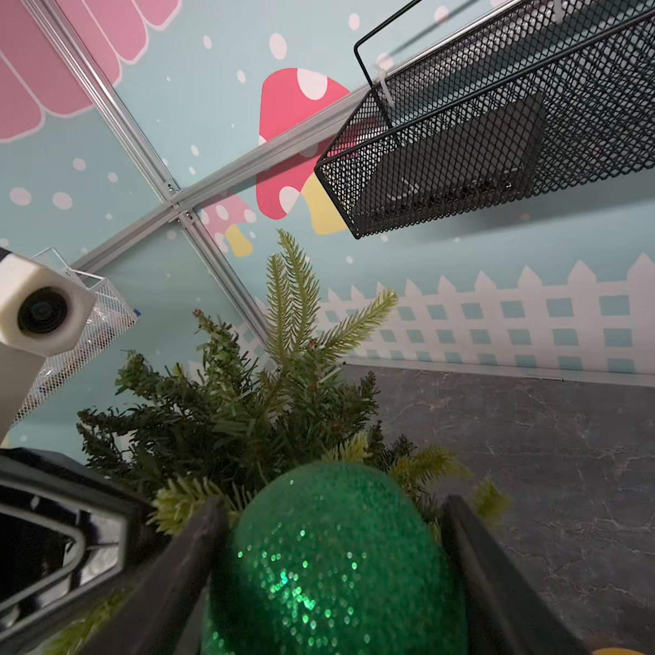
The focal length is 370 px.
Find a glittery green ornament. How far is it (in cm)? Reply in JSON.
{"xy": [333, 576], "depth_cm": 6.9}
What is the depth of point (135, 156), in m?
0.725
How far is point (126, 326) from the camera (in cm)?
57.8
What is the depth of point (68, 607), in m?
0.110
